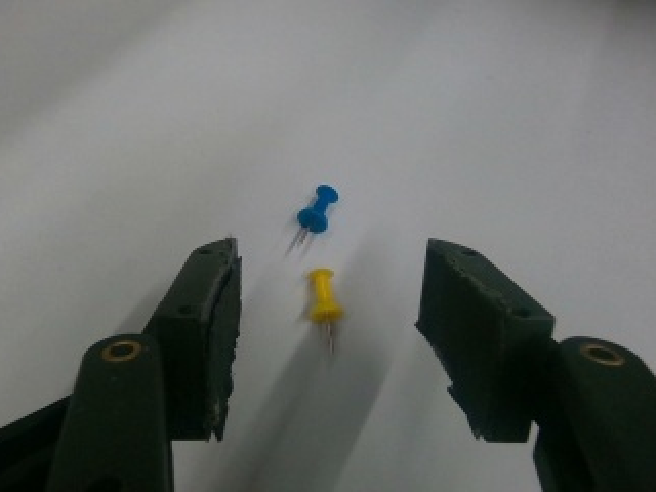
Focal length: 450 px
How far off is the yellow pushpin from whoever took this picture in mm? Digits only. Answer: 119
